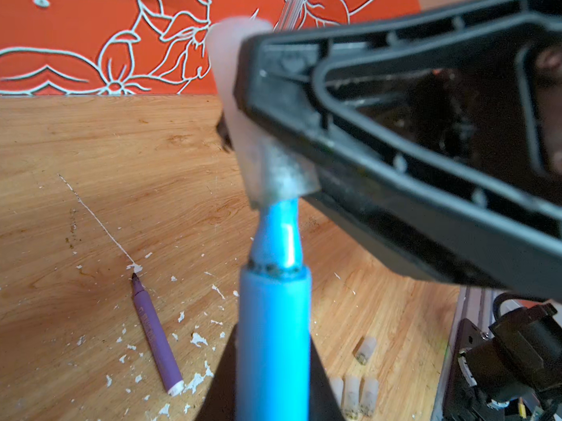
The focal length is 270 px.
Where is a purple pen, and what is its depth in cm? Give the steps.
Pixel: (168, 369)
Endpoints: (133, 274), (177, 394)
Span in the image = √((177 − 133)² + (394 − 274)²) = 128 px
Physical span ≈ 12.2 cm
Depth = focal length × physical span ÷ span in the image = 270 × 12.2 ÷ 128 = 25.7 cm
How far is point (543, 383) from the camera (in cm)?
29.9
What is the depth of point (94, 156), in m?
0.42
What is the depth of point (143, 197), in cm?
39.6
